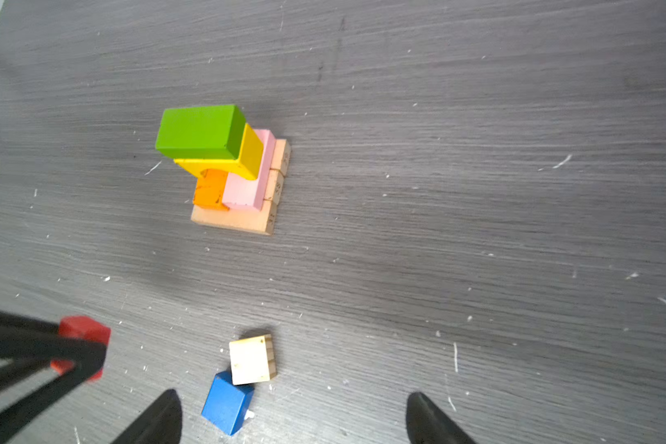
### Seen in this image, does the gripper lie right or left of the plain cube at x=251, y=359?
right

### Looking across the image horizontally, which side of the blue block at x=227, y=406 are the gripper fingers on?
right

### Can you tell me whether the tower is more than 30 centimetres from the gripper's fingertips in a straight line? Write 1 for yes and 0 for no.
0

### Vertically in the image, from the tower to the blue block at x=227, y=406: up or down?
down

### Would a 5 centimetres advance of the gripper leave its fingertips short of the spot where they're even with the blue block at x=227, y=406? Write 1 for yes and 0 for no.
1

